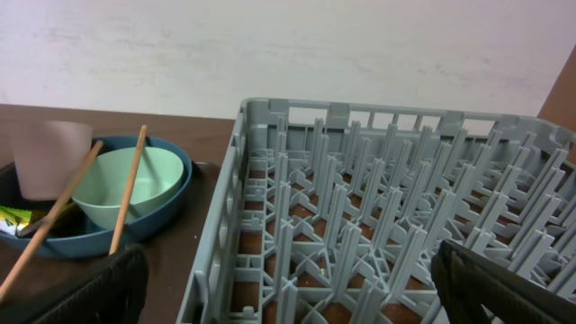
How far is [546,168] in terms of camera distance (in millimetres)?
384

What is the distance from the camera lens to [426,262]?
11.83 inches

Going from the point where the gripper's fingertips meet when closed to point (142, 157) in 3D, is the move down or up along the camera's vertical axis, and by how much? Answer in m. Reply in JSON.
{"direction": "up", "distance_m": 0.038}

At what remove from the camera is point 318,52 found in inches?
21.76

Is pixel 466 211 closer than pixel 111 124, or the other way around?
pixel 466 211

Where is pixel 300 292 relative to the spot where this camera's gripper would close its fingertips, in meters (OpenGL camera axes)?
(0.013, -0.082, -0.162)

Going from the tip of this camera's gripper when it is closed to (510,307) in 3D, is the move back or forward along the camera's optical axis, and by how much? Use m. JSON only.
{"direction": "back", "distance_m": 0.031}

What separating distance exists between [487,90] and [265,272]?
0.59m

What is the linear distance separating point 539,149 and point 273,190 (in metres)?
0.42

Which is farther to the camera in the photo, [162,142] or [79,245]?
[162,142]

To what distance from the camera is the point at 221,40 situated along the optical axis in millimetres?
539

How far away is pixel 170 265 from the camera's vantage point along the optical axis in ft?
0.95

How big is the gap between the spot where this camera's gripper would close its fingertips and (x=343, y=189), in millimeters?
187

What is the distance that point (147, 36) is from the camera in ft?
1.75

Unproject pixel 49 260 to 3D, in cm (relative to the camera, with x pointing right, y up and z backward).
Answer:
(-23.1, -9.8, -28.3)

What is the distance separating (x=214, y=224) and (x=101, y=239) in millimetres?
131

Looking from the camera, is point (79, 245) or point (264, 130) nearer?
point (79, 245)

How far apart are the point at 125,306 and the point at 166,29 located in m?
0.55

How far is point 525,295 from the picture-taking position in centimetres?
6.1

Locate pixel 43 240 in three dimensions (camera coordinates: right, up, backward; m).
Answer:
(-0.205, -0.068, -0.246)

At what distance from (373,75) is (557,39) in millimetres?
344

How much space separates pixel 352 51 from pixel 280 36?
0.456ft

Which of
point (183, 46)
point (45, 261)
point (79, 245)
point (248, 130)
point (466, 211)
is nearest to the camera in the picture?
point (79, 245)

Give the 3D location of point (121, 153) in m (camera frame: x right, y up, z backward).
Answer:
(-0.205, 0.009, -0.365)

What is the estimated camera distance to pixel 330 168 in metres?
0.33

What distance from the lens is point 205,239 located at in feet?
0.63

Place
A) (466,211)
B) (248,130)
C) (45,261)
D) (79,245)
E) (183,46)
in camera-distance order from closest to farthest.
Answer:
(79,245) < (45,261) < (466,211) < (248,130) < (183,46)
